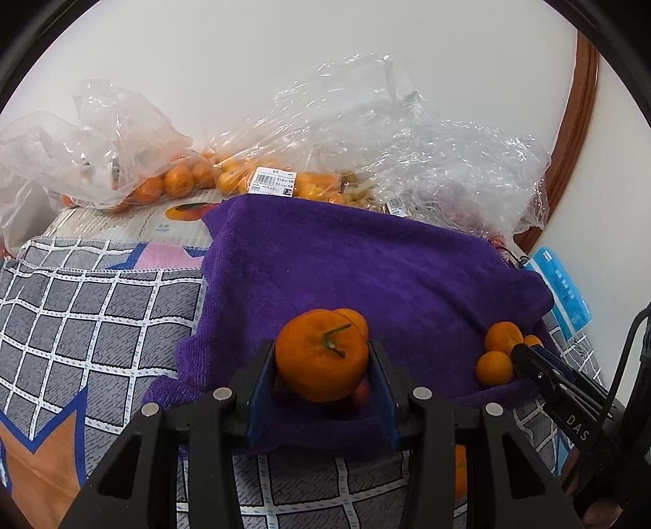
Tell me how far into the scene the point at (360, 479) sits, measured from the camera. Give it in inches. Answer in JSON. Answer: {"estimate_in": 4.3}
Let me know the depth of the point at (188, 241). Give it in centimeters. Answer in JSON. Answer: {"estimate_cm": 21.2}
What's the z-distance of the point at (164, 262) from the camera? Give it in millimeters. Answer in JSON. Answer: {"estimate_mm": 185}
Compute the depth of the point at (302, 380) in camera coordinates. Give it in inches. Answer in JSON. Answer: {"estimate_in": 3.9}
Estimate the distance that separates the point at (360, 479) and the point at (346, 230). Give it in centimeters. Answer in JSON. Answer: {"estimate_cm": 22.1}
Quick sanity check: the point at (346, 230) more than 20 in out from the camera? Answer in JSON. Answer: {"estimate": false}
